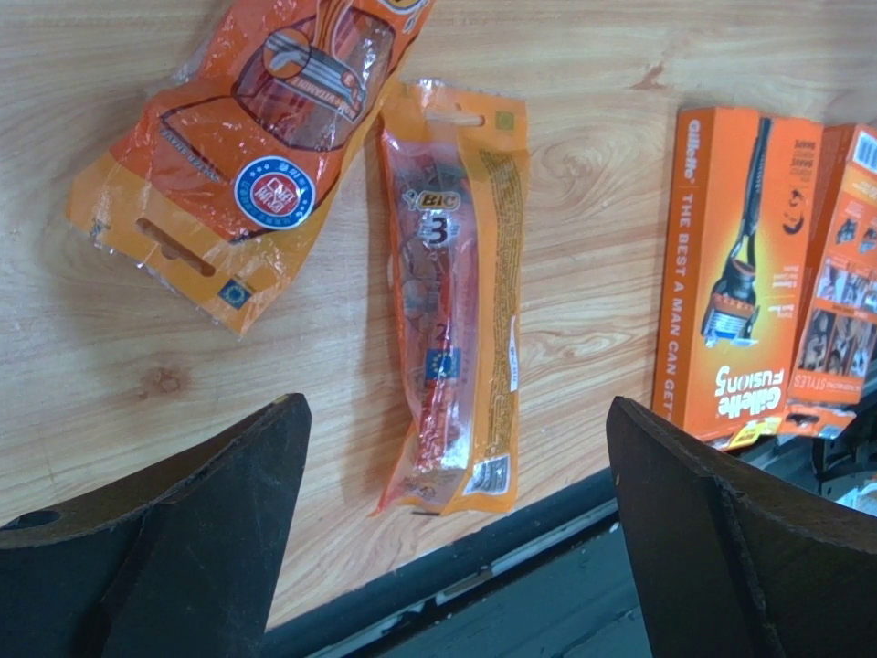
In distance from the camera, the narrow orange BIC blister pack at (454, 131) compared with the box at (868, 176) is closer.
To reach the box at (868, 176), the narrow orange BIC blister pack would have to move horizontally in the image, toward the right.
